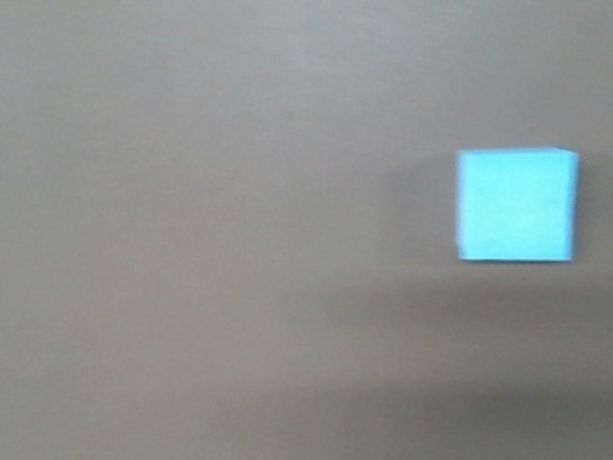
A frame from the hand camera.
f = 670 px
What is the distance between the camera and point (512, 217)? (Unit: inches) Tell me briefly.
Looks like 15.3 in.
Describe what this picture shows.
A bright light-blue block sits on a plain grey-brown surface, with soft shadows around it.
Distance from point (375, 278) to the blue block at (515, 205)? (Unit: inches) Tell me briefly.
They're about 4.5 in apart.
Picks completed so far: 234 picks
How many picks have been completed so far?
234 picks have been completed so far.
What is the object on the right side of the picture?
It is a light-blue block.
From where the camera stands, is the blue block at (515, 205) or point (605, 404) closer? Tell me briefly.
The blue block at (515, 205) is nearer.
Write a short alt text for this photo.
A light-blue block on a plain grey-brown surface.
